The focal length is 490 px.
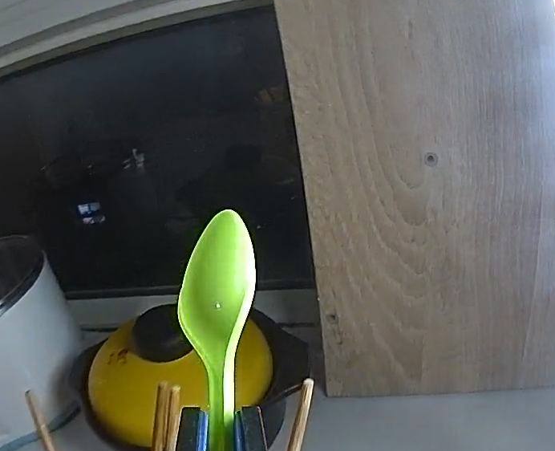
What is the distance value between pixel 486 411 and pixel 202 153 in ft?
1.12

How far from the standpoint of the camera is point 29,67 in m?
0.42

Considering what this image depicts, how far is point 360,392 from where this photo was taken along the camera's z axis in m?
0.41

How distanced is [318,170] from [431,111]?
3.44 inches

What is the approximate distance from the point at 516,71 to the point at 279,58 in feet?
0.64

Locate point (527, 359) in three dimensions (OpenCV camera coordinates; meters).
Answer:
(0.213, 0.104, 0.367)

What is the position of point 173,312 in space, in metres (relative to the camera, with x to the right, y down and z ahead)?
(-0.075, 0.062, 0.348)

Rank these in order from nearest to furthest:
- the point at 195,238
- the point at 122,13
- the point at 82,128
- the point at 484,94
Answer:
the point at 484,94
the point at 122,13
the point at 82,128
the point at 195,238

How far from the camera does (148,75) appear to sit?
1.384ft

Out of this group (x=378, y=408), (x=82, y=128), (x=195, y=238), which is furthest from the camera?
(x=195, y=238)

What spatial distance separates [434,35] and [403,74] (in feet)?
0.11

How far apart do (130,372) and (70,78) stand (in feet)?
0.93

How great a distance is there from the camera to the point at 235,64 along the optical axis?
41.0 centimetres

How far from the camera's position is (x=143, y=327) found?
34.3 centimetres

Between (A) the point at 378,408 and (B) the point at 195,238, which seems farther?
(B) the point at 195,238

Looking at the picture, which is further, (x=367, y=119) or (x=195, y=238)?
(x=195, y=238)

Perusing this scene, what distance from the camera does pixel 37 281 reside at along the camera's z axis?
38.8 cm

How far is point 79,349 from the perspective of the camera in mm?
441

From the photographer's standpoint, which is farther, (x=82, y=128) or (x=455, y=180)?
(x=82, y=128)

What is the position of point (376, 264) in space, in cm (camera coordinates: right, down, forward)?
(7.2, 2.7, 35.6)

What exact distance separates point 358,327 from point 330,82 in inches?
7.35

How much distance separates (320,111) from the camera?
0.32m

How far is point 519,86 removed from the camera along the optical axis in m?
0.29
